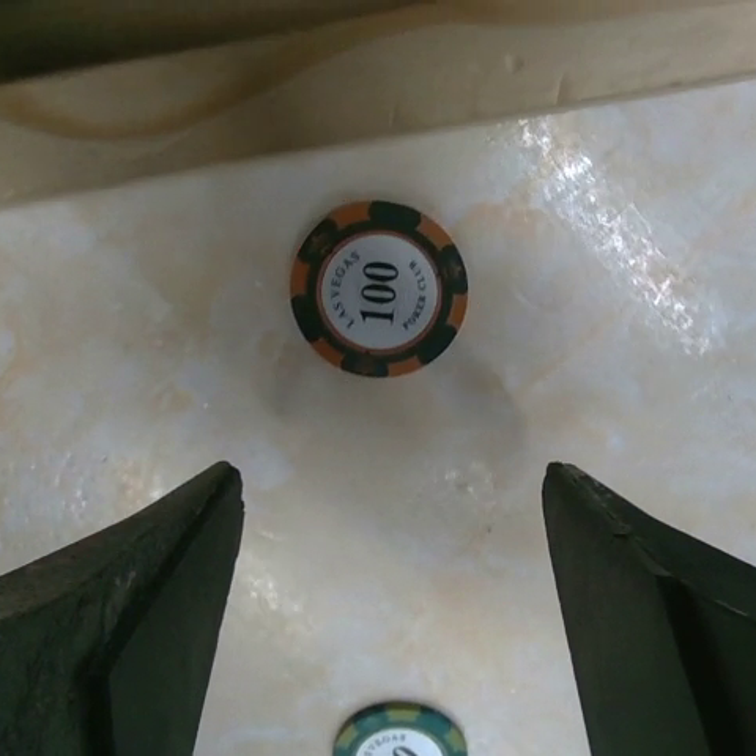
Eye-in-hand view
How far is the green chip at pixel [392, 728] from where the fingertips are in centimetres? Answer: 9.3 cm
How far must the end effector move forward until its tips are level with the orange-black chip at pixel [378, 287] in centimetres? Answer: 3.6 cm
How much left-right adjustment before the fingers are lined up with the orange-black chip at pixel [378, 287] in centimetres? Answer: 0.4 cm to the left
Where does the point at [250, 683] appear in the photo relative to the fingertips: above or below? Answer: below
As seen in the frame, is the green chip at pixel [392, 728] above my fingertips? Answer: no
